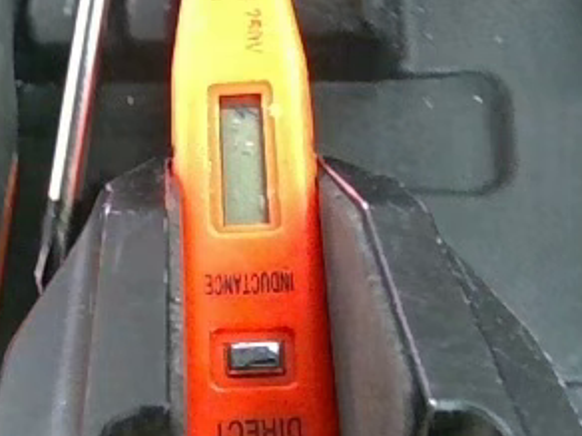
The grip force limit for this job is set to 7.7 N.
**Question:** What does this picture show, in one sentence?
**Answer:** An orange and yellow electrical tester with a small display window sits between the dark gripper fingers, above a black surface.

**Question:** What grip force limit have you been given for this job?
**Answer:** The grip force limit is 7.7 N.

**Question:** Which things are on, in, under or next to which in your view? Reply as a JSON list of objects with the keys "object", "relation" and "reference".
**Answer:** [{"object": "orange tester", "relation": "between", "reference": "gripper fingers"}, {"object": "display window", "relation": "on", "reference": "orange tester"}, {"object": "shiny metallic rod", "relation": "to the left of", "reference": "orange tester"}]

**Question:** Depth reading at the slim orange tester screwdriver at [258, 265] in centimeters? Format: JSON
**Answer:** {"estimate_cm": 8.8}

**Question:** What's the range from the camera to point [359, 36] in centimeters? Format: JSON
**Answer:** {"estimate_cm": 11.4}

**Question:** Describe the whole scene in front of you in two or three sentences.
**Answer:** An orange and yellow tester with a small grey display and printed lettering is between your two dark gripper fingers. Behind it is a black surface with moulded recesses and ridges. A thin, shiny metallic rod is visible at the upper left.

